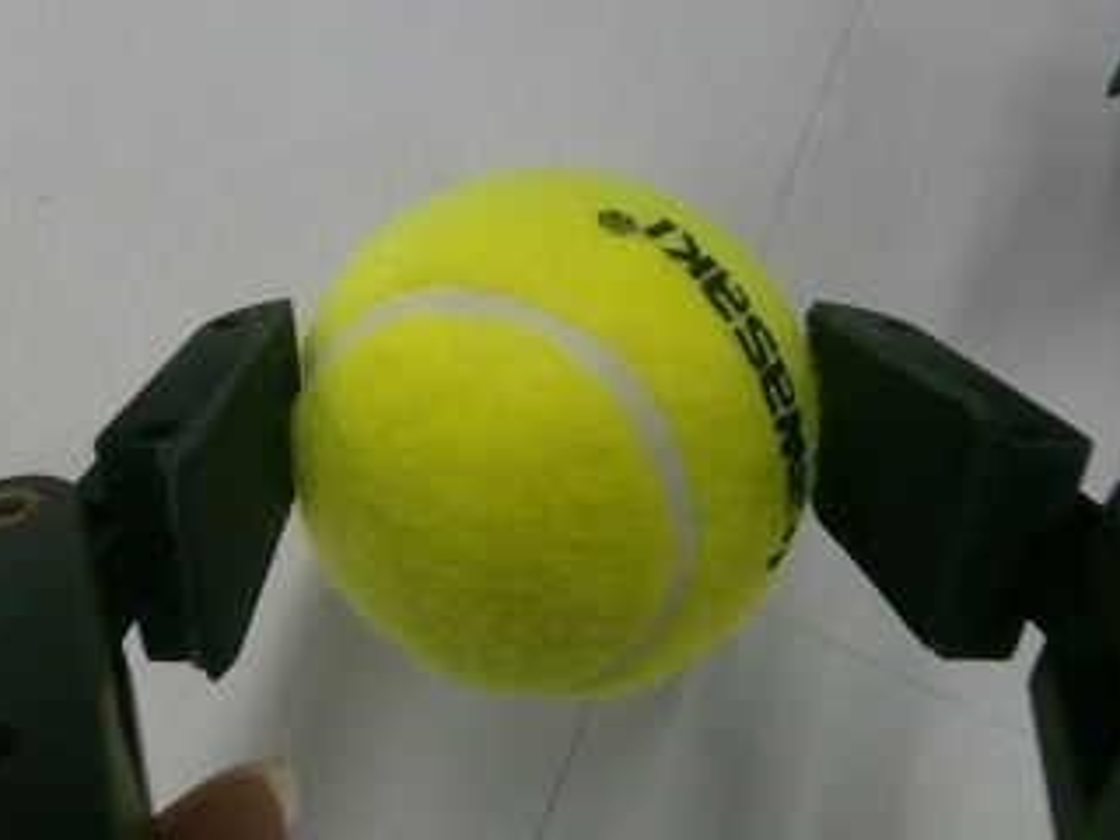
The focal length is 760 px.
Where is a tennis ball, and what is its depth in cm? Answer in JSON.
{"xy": [554, 411], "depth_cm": 8.2}
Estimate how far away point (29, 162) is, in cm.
15.2
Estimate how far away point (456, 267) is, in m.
0.09
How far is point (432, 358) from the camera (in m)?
0.09
